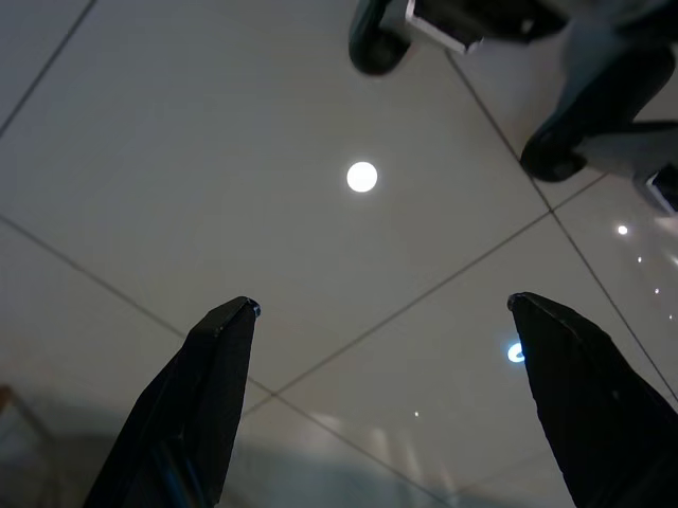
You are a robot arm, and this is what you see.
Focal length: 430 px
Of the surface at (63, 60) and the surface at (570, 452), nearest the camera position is the surface at (570, 452).
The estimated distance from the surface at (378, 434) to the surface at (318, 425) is 13 cm.
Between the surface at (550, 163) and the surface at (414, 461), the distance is 67 cm.
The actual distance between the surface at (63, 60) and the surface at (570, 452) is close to 61 cm.
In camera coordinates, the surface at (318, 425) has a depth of 80 cm.
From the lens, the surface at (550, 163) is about 56 cm away.
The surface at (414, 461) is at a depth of 91 cm.
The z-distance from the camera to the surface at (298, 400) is 78 cm.
